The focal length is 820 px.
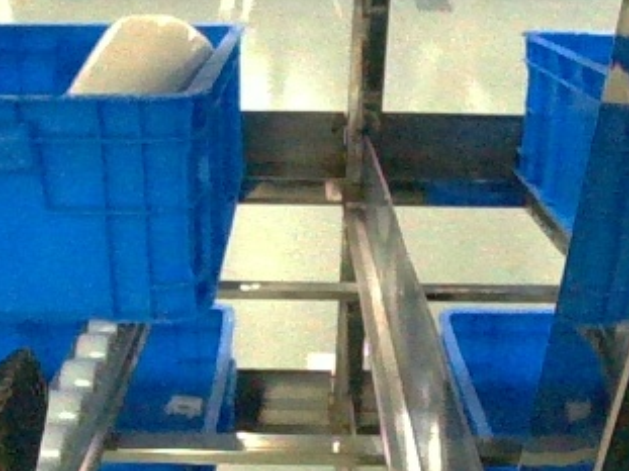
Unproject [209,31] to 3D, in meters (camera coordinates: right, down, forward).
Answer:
(-0.114, -0.223, 0.881)

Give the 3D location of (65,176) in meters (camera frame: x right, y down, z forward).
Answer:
(-0.162, -0.039, 0.532)

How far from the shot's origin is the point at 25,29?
0.894 meters

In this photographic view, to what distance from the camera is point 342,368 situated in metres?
1.125

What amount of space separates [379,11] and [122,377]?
1.608ft

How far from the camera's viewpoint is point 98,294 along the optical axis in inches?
22.28

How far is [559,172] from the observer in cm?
83.8

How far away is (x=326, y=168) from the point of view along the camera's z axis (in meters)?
0.953

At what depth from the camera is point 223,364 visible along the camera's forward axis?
2.877ft

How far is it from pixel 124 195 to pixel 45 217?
0.054m

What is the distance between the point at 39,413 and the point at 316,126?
34.13 inches

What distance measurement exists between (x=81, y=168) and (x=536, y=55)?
0.544 m

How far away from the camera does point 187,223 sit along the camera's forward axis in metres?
0.555

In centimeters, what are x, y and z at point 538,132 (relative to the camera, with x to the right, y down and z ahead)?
(24.1, -11.2, 87.3)

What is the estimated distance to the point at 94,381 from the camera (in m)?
0.537

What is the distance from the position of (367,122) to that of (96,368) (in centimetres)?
48.7

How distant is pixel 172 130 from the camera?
0.527 meters
